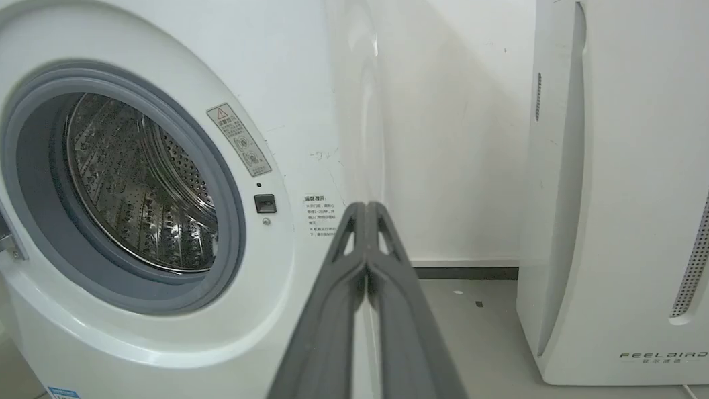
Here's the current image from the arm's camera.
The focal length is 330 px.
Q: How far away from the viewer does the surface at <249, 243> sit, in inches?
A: 15.8
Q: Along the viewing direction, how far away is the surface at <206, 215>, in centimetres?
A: 76.0
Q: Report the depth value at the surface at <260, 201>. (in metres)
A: 0.373
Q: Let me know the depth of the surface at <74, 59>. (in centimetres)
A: 34.6
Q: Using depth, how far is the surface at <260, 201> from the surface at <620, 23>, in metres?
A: 0.473
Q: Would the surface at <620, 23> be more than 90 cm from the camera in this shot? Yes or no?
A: no
